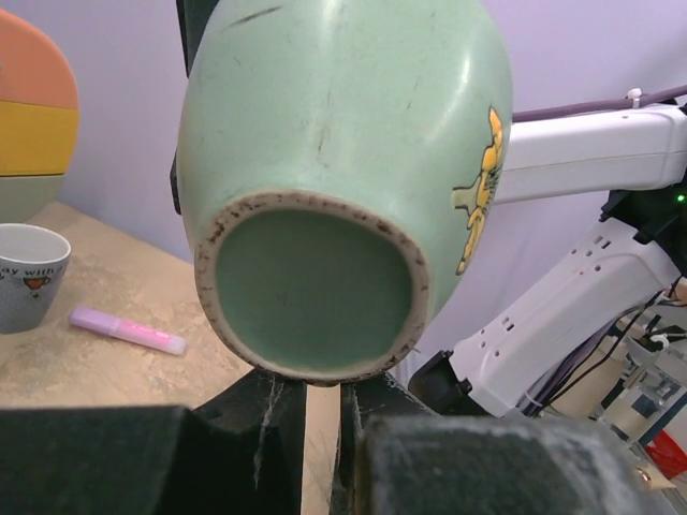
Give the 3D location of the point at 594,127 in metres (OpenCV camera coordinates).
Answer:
(0.167, -0.091, 0.281)

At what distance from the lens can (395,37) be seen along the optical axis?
76 mm

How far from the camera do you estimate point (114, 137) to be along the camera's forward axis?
629 mm

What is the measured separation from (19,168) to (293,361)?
0.510 metres

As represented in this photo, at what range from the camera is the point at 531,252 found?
65.8 cm

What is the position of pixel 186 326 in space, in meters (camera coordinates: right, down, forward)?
(-0.201, 0.081, 0.514)

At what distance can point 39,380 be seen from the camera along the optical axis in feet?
1.190

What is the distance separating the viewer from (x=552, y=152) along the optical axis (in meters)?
0.286

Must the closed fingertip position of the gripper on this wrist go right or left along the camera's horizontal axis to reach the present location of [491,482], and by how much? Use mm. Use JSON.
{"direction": "right", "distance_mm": 18}

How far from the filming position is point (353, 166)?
0.068 meters

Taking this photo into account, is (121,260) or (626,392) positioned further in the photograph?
(626,392)

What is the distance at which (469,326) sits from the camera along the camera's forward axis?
70.5 centimetres

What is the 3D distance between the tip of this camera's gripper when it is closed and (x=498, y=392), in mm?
282

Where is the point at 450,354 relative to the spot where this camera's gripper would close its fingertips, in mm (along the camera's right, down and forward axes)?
(109, 68, 266)

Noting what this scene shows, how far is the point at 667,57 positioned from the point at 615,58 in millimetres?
65

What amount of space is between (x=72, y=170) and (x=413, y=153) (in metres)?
0.738

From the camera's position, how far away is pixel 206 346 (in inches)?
19.76

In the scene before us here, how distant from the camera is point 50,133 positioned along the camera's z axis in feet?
1.498

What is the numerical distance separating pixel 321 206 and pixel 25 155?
518mm

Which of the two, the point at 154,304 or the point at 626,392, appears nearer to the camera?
the point at 154,304

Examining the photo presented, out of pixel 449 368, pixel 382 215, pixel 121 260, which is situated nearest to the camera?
pixel 382 215

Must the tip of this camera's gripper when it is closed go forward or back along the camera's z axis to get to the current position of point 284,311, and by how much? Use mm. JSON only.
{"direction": "back", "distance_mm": 69}

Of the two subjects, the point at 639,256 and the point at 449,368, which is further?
the point at 449,368

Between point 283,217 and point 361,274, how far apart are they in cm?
1.7

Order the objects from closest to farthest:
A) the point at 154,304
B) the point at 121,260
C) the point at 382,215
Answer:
the point at 382,215
the point at 154,304
the point at 121,260

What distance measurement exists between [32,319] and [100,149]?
34.3 centimetres

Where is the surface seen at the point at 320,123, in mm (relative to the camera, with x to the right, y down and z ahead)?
(-5, -23, 69)
